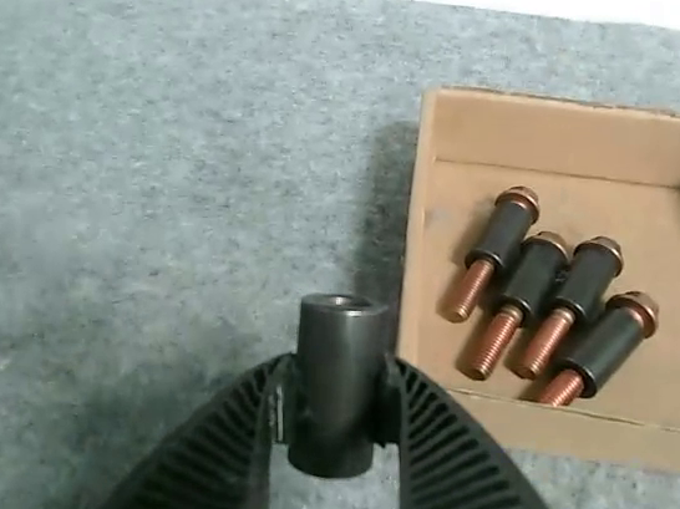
Is point (189,235) located more distant from the camera compared to point (664,50)?
A: Yes
B: No
=> B: No
For this image, determine the depth of point (0,371).
A: 132 millimeters
B: 209 millimeters
=> B: 209 millimeters
How distant is point (176,340) from point (557,6)?
A: 356 millimeters
B: 179 millimeters
=> A: 356 millimeters
How far away from the viewer does point (557,6) sit?
A: 577 millimeters
B: 403 millimeters
C: 827 millimeters
D: 1185 millimeters
=> B: 403 millimeters
